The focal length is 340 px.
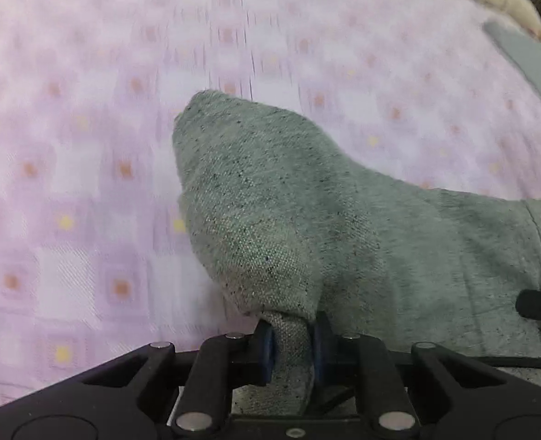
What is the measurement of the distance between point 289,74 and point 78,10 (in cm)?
28.8

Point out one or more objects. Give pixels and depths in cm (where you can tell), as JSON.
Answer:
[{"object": "grey speckled pants", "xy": [340, 225]}, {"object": "purple patterned bedspread", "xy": [63, 169], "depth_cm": 23.0}, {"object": "folded grey cloth", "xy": [532, 68], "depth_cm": 54.0}]

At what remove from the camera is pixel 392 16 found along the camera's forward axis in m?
0.449

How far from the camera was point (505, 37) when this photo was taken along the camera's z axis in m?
0.562

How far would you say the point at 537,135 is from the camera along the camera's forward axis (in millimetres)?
419

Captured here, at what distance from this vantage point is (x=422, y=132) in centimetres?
33.4

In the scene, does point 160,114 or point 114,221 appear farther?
point 160,114

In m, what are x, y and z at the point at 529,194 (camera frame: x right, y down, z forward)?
(0.317, -0.039, 0.343)

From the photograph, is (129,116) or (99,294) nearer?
(99,294)

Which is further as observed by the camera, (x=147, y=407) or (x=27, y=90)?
(x=27, y=90)

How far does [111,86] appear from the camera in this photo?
10.94 inches

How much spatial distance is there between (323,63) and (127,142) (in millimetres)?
219

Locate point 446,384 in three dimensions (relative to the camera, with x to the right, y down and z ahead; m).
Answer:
(0.041, 0.038, 0.067)

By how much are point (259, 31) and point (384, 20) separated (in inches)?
8.34

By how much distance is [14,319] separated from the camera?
0.573 feet

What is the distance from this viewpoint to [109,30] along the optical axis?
0.315 metres

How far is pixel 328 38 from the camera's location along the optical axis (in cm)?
37.4

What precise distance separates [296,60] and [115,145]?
0.666ft
